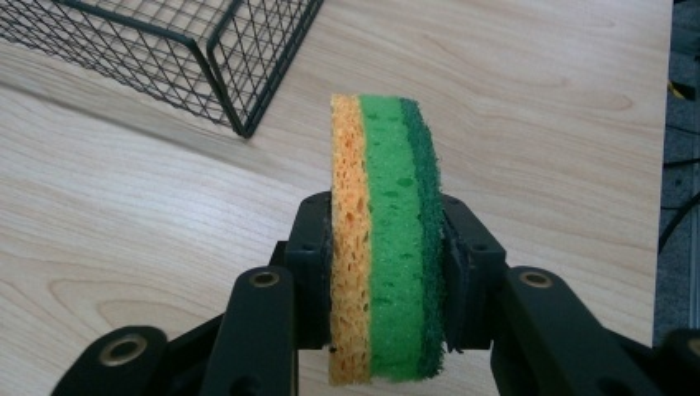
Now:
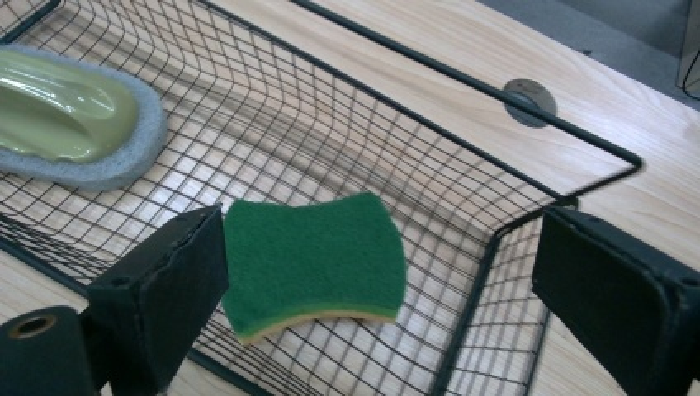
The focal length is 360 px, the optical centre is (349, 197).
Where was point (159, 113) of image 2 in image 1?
out of view
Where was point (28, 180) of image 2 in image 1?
out of view
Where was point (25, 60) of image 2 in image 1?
out of view
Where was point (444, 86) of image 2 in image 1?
out of view
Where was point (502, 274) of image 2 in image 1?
[337, 5]
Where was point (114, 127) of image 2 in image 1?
out of view
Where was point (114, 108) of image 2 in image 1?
out of view
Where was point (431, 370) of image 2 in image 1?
[261, 79]
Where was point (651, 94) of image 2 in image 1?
out of view
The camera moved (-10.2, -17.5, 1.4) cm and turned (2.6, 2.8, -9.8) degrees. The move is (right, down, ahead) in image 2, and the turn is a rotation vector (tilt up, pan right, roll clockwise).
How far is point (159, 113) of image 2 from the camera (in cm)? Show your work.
Same point in image 1: out of view, so can't triangulate
Estimated depth ≈ 22.7 cm
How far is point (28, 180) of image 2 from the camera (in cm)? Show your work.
Same point in image 1: out of view, so can't triangulate
Estimated depth ≈ 21.8 cm
